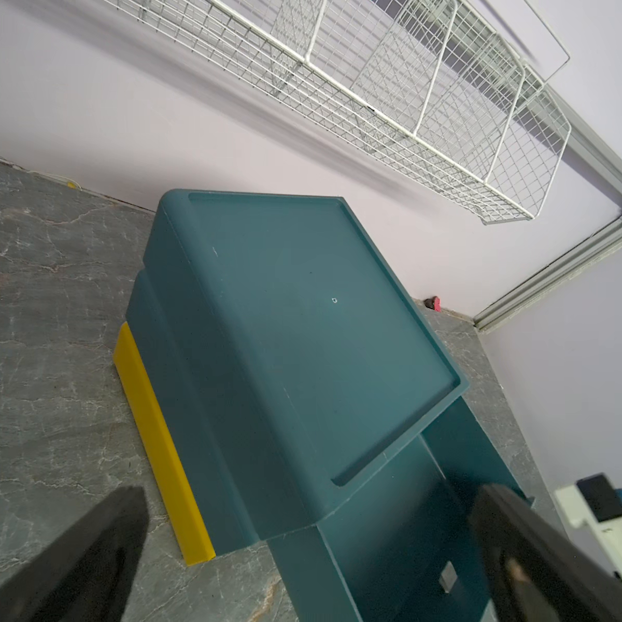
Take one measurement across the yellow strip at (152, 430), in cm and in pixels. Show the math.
Physical size ≈ 19.5 cm
Opposite edges: (118, 340), (202, 561)
Size in pixels = √((202 − 118)² + (561 − 340)²) = 236 px
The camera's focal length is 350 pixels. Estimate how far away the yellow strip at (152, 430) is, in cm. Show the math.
Depth = focal length × physical size ÷ size in pixels = 350 × 19.5 ÷ 236 = 28.9 cm
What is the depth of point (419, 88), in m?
0.447
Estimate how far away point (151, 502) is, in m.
0.324
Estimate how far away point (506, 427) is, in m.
0.709
